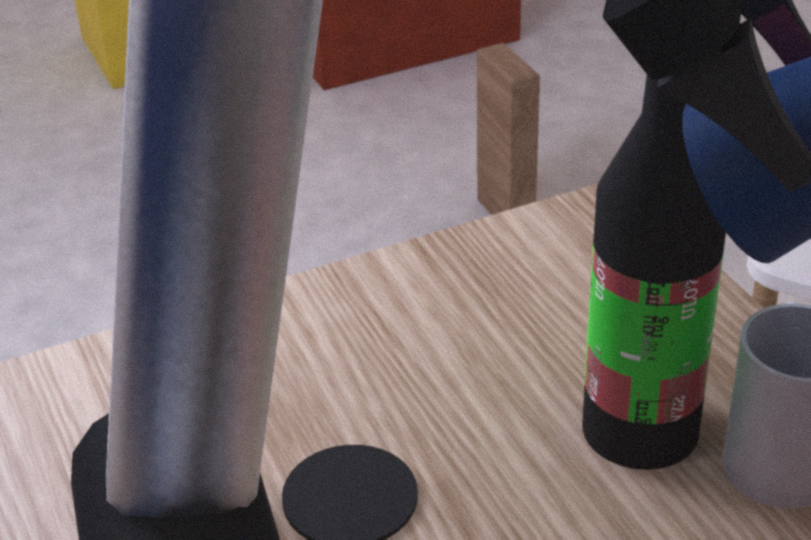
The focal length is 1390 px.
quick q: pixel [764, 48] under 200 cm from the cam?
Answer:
no
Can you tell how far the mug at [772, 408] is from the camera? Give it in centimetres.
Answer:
approx. 80.7 cm
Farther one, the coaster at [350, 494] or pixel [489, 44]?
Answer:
pixel [489, 44]
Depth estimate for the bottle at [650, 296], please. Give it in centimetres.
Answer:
approx. 79.5 cm
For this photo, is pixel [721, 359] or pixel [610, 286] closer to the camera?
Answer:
pixel [610, 286]
